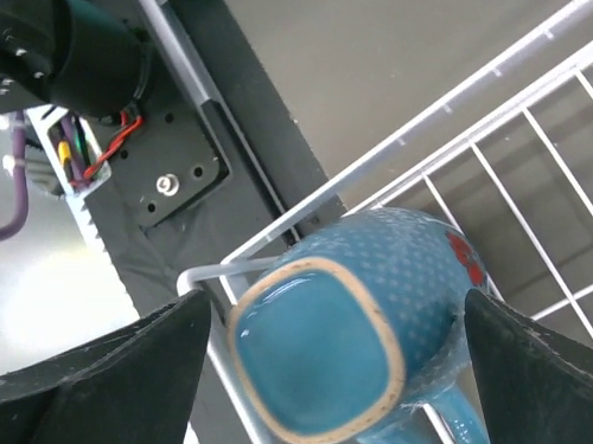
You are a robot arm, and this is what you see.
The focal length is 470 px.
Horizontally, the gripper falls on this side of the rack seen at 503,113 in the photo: left
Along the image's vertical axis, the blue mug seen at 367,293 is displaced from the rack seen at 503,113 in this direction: down.
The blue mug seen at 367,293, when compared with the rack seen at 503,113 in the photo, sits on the left.
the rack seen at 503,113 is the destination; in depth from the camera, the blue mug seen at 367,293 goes farther
